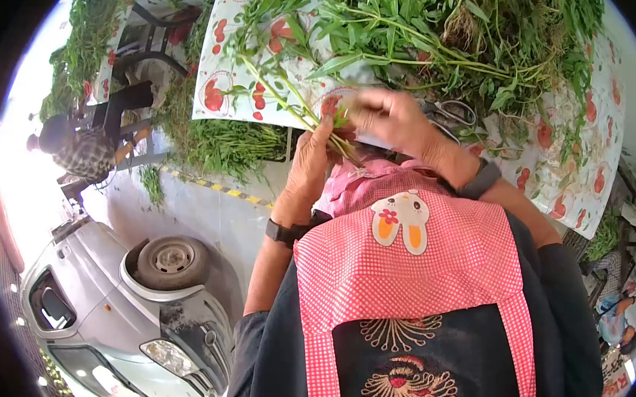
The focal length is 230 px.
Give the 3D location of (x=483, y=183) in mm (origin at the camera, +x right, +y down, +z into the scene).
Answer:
(194, -20, 217)

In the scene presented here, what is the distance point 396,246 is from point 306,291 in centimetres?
9.0

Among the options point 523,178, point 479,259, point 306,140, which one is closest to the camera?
point 479,259

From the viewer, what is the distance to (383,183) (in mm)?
330

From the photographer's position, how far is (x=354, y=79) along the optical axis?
1.239 feet

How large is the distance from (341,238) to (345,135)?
7.05 inches

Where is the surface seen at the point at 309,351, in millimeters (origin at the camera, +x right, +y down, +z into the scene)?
(-8, 116, 144)

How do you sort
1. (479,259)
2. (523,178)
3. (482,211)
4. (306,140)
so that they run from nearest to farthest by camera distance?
(479,259) < (482,211) < (306,140) < (523,178)

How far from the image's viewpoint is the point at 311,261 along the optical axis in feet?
0.706

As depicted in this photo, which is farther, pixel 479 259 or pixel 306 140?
pixel 306 140

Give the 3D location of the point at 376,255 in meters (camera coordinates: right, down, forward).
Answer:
(0.048, 0.047, 0.182)

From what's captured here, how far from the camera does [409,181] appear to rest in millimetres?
315

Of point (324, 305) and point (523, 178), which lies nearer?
point (324, 305)

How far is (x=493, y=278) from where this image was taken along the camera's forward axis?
137 millimetres

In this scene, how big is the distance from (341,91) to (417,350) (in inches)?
16.15

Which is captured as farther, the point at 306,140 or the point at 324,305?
the point at 306,140

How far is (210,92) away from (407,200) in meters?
0.499

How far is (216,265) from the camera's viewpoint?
5.583ft

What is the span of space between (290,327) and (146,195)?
2396mm

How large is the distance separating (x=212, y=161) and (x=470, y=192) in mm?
1006

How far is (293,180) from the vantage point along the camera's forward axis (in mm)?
298

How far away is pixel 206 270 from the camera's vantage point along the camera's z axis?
5.257 feet

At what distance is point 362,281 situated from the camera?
6.44 inches
